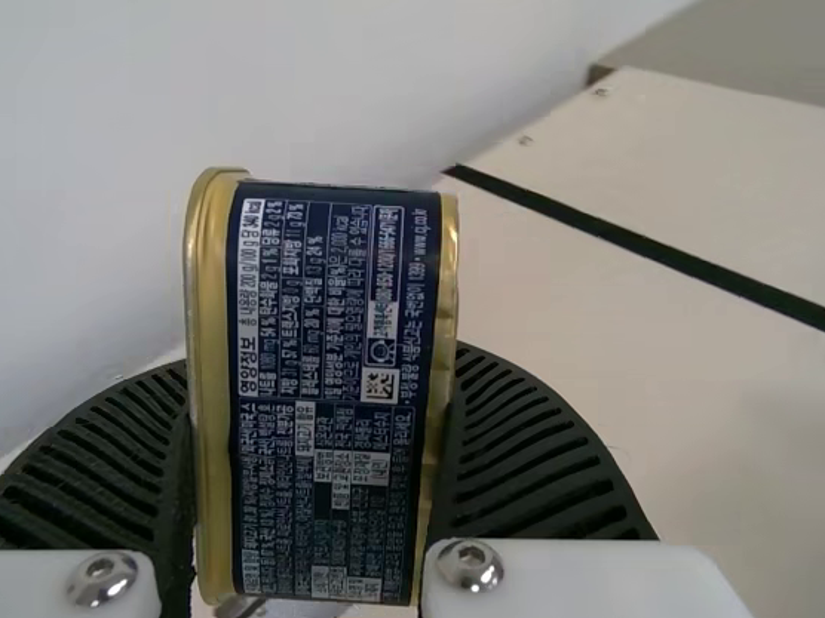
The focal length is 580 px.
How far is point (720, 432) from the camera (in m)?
0.354
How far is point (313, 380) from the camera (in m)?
0.103
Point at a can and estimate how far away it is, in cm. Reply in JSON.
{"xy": [322, 285], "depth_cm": 10.0}
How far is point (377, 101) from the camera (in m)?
0.543
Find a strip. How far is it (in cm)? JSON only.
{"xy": [800, 310], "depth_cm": 41.3}
